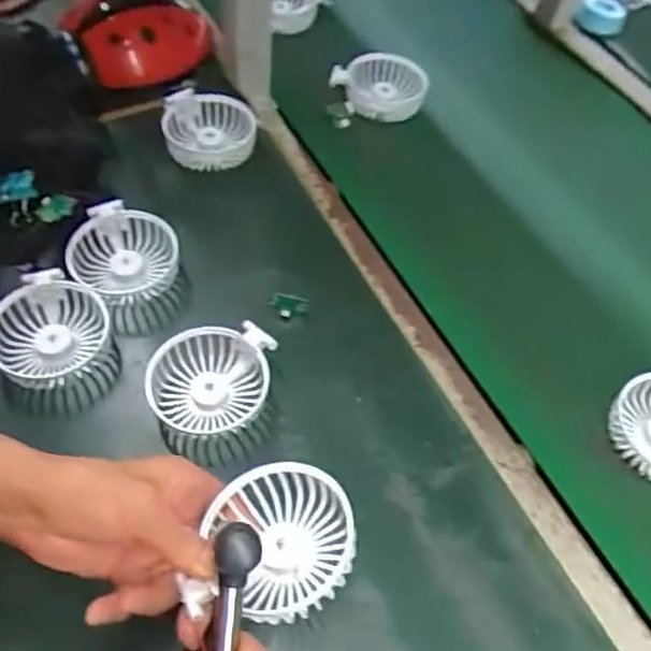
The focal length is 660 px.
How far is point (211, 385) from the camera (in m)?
0.492
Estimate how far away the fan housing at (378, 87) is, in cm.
75.1
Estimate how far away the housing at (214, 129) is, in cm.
67.3
